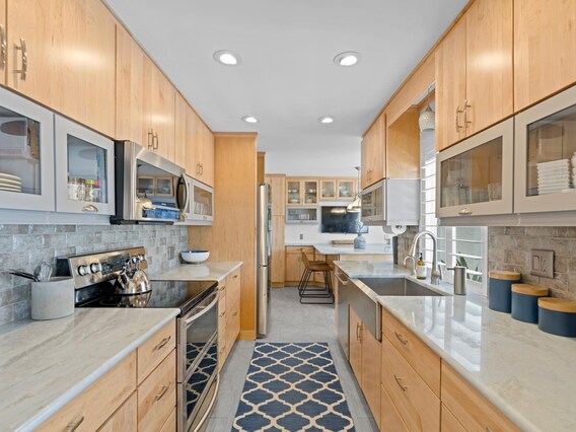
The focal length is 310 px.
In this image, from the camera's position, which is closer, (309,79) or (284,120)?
(309,79)

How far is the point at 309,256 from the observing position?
6.38 metres

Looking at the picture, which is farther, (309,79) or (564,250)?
(309,79)

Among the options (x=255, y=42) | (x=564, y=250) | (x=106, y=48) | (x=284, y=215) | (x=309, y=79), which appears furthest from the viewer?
(x=284, y=215)

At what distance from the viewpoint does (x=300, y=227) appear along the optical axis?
272 inches

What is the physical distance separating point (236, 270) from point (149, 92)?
1.86m

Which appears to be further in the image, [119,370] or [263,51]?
[263,51]

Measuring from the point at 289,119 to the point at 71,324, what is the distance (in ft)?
8.00

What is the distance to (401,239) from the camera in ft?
10.4

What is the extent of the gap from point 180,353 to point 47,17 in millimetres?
1515

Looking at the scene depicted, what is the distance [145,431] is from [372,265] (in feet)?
7.94

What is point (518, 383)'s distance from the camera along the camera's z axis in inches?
31.8

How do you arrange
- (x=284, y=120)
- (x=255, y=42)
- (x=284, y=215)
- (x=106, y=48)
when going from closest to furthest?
(x=106, y=48) < (x=255, y=42) < (x=284, y=120) < (x=284, y=215)

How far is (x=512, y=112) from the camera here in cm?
110

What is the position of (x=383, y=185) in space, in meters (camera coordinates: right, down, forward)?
(0.87, -0.28, 2.77)

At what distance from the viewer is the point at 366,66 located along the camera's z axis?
201 cm

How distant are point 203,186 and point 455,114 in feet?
7.67

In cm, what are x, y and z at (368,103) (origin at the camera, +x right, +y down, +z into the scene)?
(69, -96, 264)

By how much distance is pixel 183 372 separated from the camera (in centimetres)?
161

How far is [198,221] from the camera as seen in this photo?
9.77 ft

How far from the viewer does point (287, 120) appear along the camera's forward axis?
10.2ft

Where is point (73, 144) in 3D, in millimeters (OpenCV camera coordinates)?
(-858, -287, 1252)

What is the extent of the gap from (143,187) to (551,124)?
70.9 inches
